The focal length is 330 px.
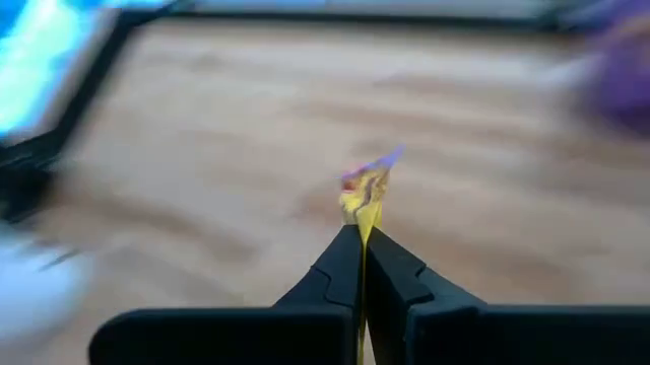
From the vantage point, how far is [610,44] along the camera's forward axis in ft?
1.086

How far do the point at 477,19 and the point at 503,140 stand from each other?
6.45 inches

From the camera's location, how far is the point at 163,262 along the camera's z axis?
1.477 feet

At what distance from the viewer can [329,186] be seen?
398 millimetres

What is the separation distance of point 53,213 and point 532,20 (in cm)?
78.5

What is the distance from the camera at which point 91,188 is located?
55.9 cm

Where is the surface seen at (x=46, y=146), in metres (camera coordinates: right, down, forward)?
(-0.529, -0.067, 0.604)

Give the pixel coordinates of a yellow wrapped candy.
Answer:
(364,193)

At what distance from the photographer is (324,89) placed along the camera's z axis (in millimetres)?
449

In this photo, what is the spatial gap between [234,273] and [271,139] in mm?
182

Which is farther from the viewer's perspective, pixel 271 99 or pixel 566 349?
pixel 271 99

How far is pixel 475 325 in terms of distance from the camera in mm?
37

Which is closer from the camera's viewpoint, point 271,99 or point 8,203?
point 271,99

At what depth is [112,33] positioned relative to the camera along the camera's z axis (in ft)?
2.316

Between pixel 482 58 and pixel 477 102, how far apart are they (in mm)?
60

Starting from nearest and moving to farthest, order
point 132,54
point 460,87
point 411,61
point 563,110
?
point 563,110 < point 460,87 < point 411,61 < point 132,54

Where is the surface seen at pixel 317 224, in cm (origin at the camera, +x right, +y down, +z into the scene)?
(-1.6, 4.9, 38.7)

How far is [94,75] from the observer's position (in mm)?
676
